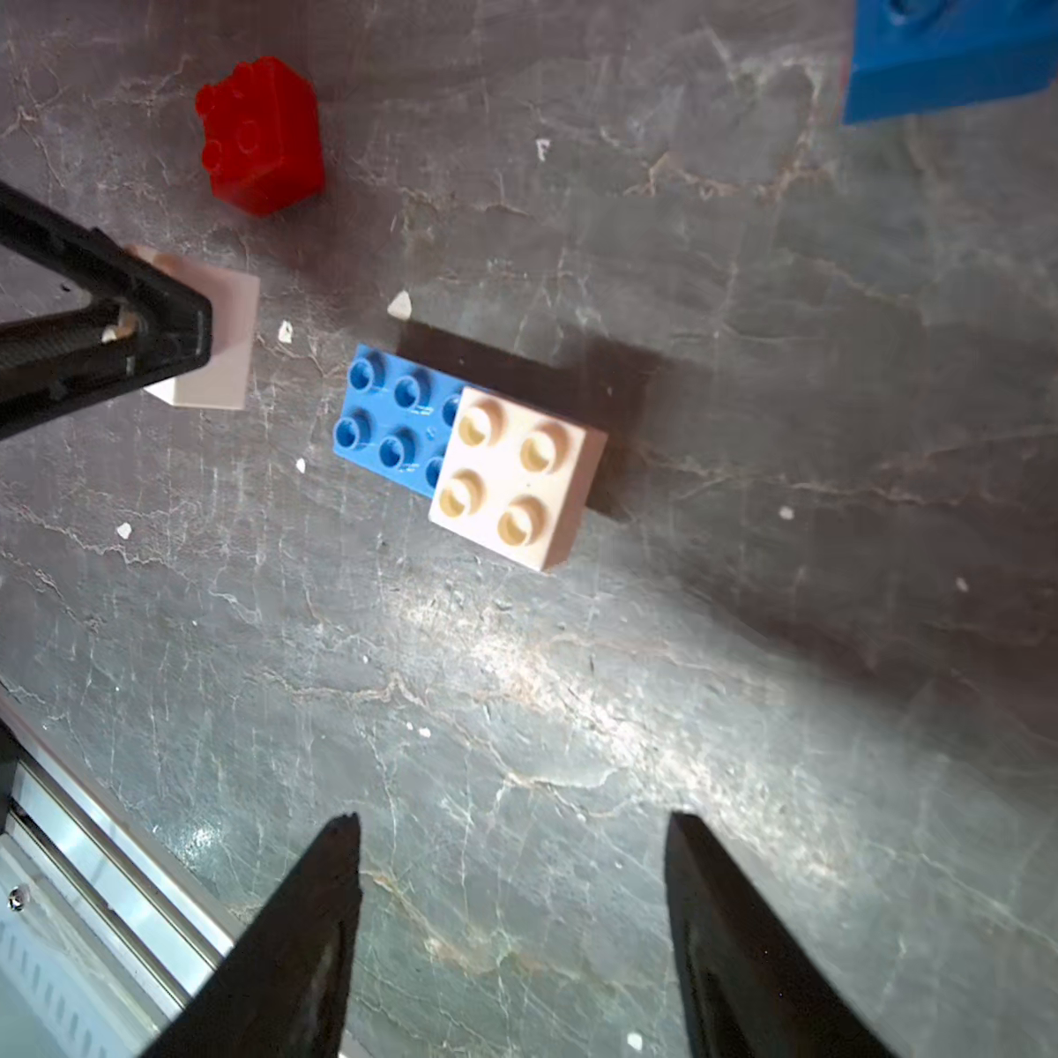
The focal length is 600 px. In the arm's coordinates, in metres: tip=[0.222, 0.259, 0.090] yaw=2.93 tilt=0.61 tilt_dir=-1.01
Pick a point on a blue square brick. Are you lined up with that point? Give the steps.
Blue square brick: at (393, 428)
Spot straight below the gripper: (631, 703)
Offset right in the picture ~ -0.065 m
Offset up in the picture ~ 0.072 m
Picture right, in the arm's axes = (cos(yaw), sin(yaw)) = (cos(2.93), sin(2.93)) = (-0.978, 0.210)
Picture up, in the arm's axes = (-sin(yaw), cos(yaw)) = (-0.210, -0.978)
Move = offset right * picture right + offset up * picture up = -0.065 * (-0.978, 0.210) + 0.072 * (-0.210, -0.978) = (0.048, -0.084) m
New position = tip + move = (0.222, 0.259) + (0.048, -0.084) = (0.270, 0.175) m
Distance to move = sqrt(0.048**2 + (-0.084)**2) = 0.097 m
Lined up (within 0.02 m)? 0.097 >= 0.02, so no
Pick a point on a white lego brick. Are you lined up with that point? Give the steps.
White lego brick: at (523, 457)
Spot straight below the gripper: (631, 703)
Offset right in the picture ~ -0.014 m
Offset up in the picture ~ 0.062 m
Picture right, in the arm's axes = (cos(yaw), sin(yaw)) = (cos(2.93), sin(2.93)) = (-0.978, 0.210)
Picture up, in the arm's axes = (-sin(yaw), cos(yaw)) = (-0.210, -0.978)
Move = offset right * picture right + offset up * picture up = -0.014 * (-0.978, 0.210) + 0.062 * (-0.210, -0.978) = (0.001, -0.064) m
New position = tip + move = (0.222, 0.259) + (0.001, -0.064) = (0.223, 0.195) m
Distance to move = sqrt(0.001**2 + (-0.064)**2) = 0.064 m
Lined up (within 0.02 m)? 0.064 >= 0.02, so no
